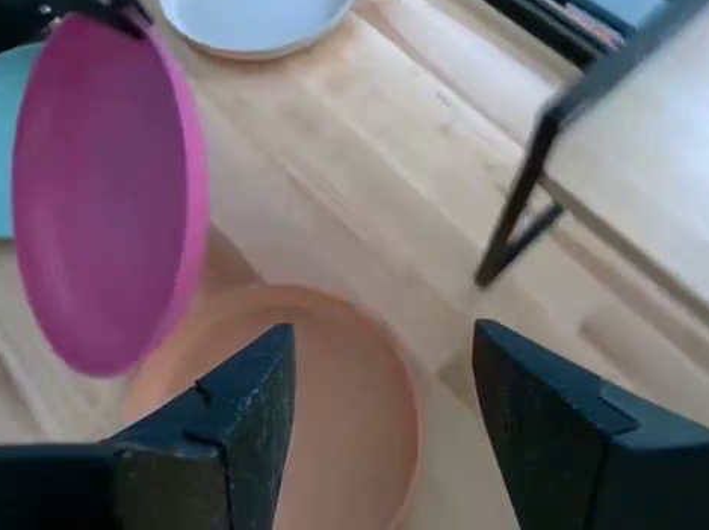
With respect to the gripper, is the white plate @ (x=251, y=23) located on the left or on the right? left
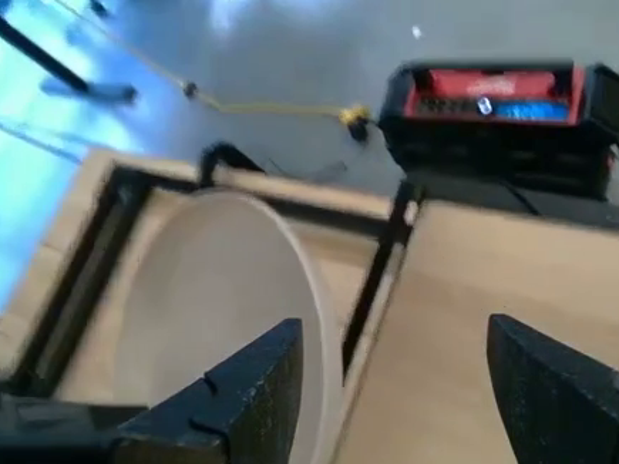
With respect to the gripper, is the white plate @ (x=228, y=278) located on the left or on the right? left
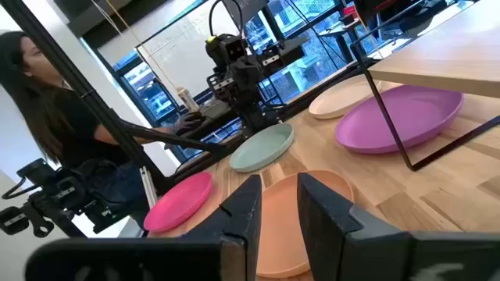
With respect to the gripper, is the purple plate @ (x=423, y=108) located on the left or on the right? right
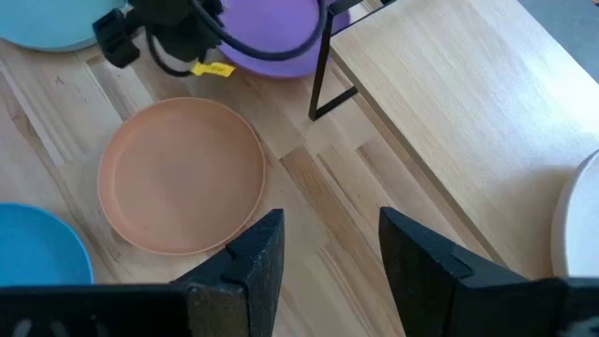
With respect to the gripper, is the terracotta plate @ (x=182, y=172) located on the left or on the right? left
